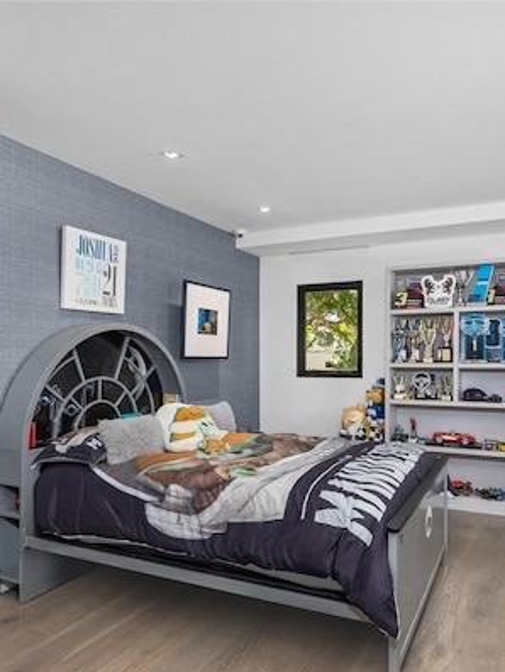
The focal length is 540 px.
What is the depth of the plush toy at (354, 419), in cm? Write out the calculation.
Endpoints: (354, 404), (354, 439)
Actual size ~ 31.5 cm
Size in the image = 439 - 404 = 35 px
Depth = focal length * actual size / size in the image = 540 * 31.5 / 35 = 486.0 cm
